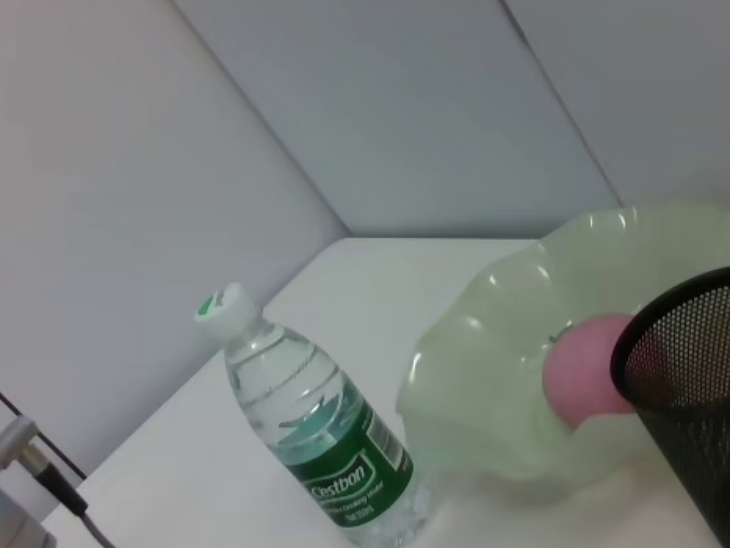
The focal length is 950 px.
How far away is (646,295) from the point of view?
57.3cm

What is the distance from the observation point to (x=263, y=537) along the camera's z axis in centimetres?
63.7

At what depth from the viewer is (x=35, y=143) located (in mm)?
883

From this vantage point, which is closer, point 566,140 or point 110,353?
point 566,140

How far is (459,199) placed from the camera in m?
0.81

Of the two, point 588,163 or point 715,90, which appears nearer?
point 715,90

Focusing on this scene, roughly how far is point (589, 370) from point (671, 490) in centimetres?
7.0

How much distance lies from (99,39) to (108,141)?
94 mm

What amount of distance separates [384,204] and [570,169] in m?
0.27

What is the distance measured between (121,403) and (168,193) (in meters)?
0.21

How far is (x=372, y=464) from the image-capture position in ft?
1.71

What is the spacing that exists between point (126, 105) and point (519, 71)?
433 millimetres

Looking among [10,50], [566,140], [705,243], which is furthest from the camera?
[10,50]

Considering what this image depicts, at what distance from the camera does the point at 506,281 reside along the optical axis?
0.61 meters

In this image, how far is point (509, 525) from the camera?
504 mm

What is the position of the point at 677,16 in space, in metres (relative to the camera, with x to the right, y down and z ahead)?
(0.169, -0.139, 0.516)

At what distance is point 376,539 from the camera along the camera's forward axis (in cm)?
53.9

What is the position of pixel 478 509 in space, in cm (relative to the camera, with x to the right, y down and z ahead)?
(6.3, 13.2, 52.9)

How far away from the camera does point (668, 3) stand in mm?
516

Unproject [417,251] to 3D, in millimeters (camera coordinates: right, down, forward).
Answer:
(48, -21, 869)

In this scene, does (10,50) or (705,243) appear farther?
(10,50)

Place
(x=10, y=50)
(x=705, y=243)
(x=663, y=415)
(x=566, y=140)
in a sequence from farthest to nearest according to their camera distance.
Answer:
(x=10, y=50), (x=566, y=140), (x=705, y=243), (x=663, y=415)

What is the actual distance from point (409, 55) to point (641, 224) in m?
0.24
